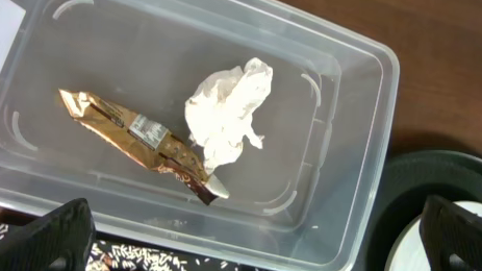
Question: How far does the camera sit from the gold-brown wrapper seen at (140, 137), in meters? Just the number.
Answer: 0.298

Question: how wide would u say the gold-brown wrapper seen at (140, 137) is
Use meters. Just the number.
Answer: 0.038

